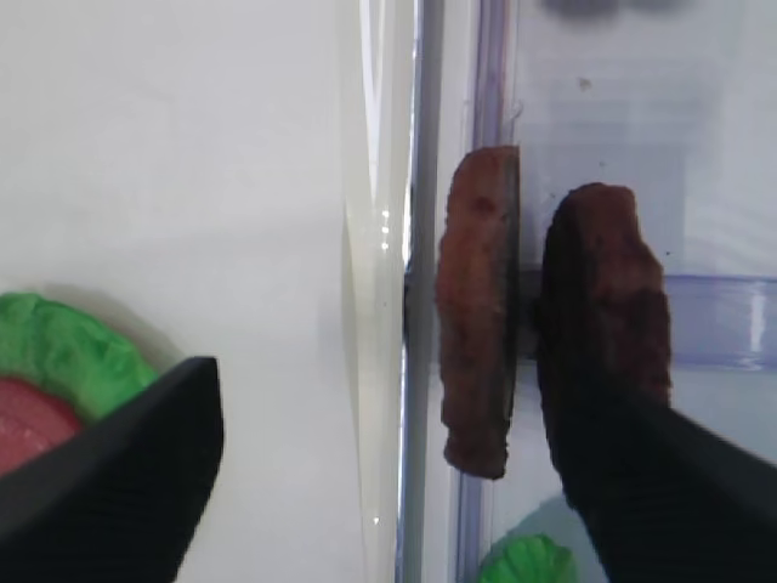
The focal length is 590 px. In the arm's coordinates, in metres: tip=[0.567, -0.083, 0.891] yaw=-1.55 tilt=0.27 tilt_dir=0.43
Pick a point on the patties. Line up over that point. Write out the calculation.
Patties: at (480, 341)
Where the gripper would land: (417, 303)
Error right in the picture: about 0.018 m
Error up in the picture: about 0.008 m (as if seen from straight overhead; perspective puts the point's pixel below the landing spot)
Picture right, in the arm's axes = (cos(yaw), sin(yaw)) = (cos(-1.55), sin(-1.55)) = (0.021, -1.000)
Picture up, in the arm's axes = (-sin(yaw), cos(yaw)) = (1.000, 0.021)
Move = error right * picture right + error up * picture up = 0.018 * (0.021, -1.000) + 0.008 * (1.000, 0.021) = (0.008, -0.018) m
Goal = tip + move = (0.567, -0.083) + (0.008, -0.018) = (0.575, -0.101) m
Distance to move = sqrt(0.008^2 + (-0.018)^2) = 0.01970 m
Lined up before the move (within 0.02 m)? 0.01970 < 0.02, so yes
